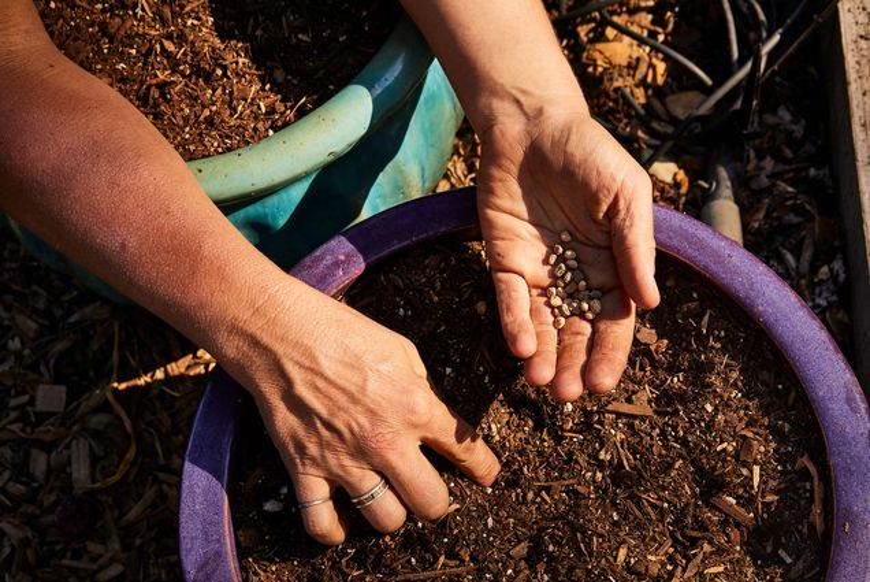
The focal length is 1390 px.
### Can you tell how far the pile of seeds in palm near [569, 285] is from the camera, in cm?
88.1 cm

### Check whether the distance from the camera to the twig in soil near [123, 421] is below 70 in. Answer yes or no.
yes

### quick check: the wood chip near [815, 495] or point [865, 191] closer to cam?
the wood chip near [815, 495]

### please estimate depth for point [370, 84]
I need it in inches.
36.3 in

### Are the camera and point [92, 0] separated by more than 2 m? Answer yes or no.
no

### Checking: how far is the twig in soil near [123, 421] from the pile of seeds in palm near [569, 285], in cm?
39.6 cm

